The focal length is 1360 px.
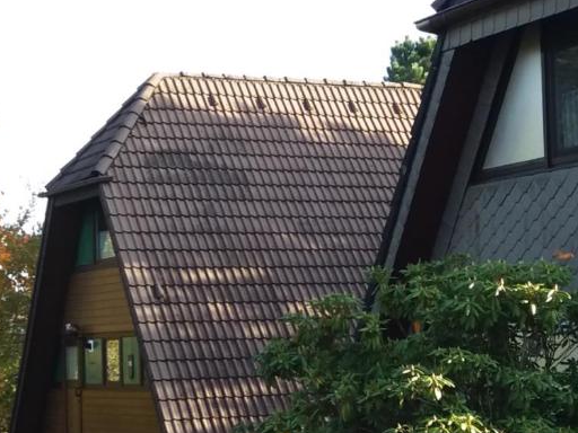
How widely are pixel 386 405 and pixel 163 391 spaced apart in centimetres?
1055

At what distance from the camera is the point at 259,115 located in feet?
80.9

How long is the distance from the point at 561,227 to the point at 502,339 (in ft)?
8.26

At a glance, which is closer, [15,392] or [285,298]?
[285,298]

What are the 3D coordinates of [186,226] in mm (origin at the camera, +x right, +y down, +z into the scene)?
(-1657, 156, 22134)

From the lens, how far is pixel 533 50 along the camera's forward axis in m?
13.2

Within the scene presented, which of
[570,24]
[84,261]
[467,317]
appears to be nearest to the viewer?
[467,317]

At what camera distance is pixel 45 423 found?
89.7 ft

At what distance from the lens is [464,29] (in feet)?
42.6

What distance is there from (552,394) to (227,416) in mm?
10963

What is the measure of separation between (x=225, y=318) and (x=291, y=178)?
3561mm

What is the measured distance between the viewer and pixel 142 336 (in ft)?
67.4

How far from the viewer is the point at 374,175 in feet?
81.1

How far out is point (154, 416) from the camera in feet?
72.3

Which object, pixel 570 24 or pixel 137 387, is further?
pixel 137 387

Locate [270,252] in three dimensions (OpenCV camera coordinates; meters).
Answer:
(-0.31, 0.59, 22.62)

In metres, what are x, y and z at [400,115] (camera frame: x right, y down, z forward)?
(2.13, -1.93, 26.26)

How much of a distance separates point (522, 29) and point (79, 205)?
13.5 meters

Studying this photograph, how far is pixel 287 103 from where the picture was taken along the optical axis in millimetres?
25272

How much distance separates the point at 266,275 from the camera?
22.3 metres

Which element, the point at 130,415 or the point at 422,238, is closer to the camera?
the point at 422,238

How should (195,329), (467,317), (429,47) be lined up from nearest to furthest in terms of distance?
(467,317) < (195,329) < (429,47)

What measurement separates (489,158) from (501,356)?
384cm
